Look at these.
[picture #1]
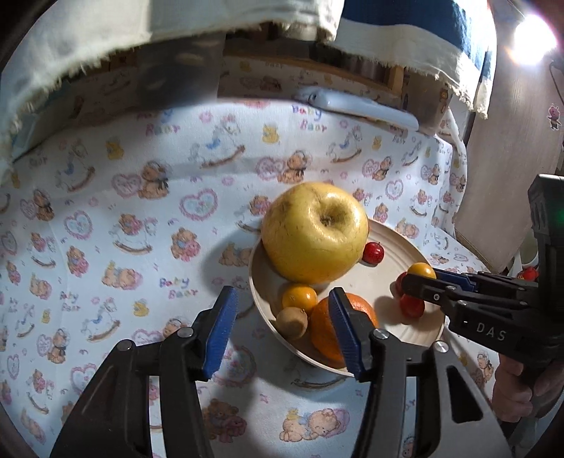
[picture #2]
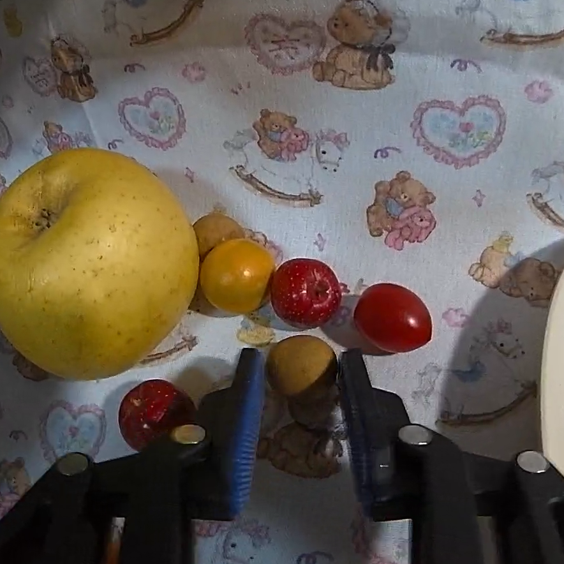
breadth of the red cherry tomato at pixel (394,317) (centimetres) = 2.9
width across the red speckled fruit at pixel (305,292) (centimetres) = 2.7
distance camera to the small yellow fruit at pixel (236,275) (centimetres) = 14.3
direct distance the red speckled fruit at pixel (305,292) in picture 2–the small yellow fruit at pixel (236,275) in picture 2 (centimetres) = 2.7
